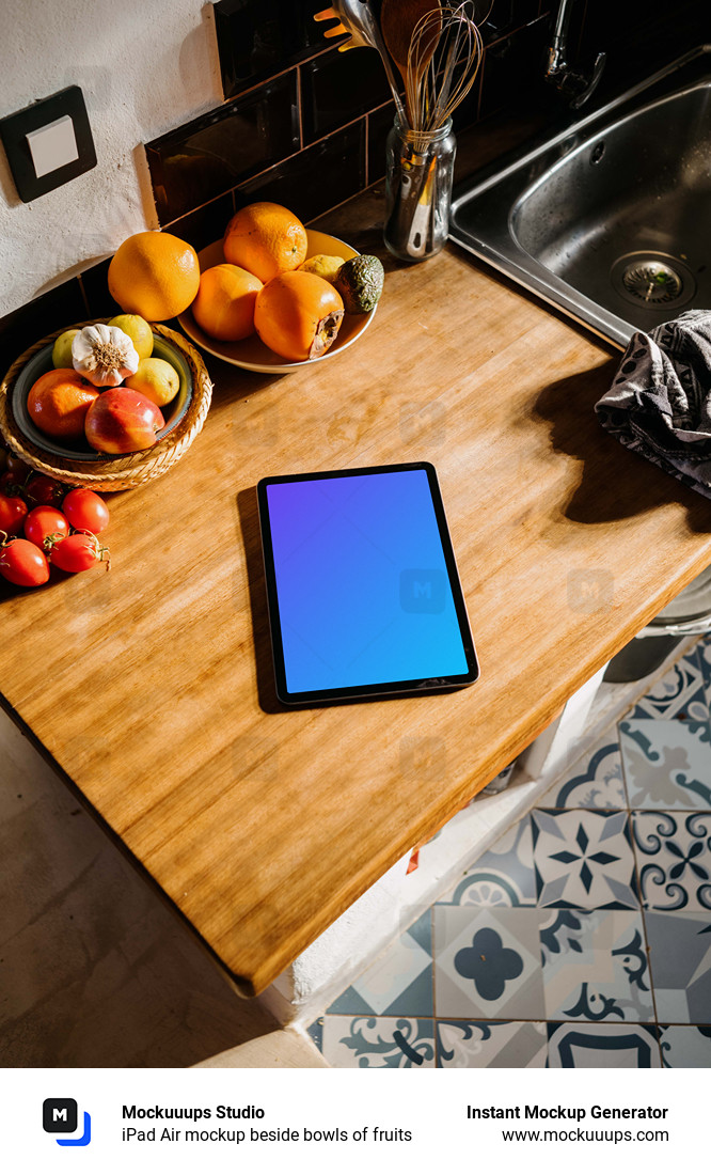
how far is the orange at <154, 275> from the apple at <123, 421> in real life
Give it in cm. 17.2 centimeters
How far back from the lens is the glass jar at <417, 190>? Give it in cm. 132.3 centimeters
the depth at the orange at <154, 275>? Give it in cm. 119.8 centimeters
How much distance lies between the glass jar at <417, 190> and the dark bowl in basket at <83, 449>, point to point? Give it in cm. 47.5 centimeters
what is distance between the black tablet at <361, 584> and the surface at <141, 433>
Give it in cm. 25.2 centimeters
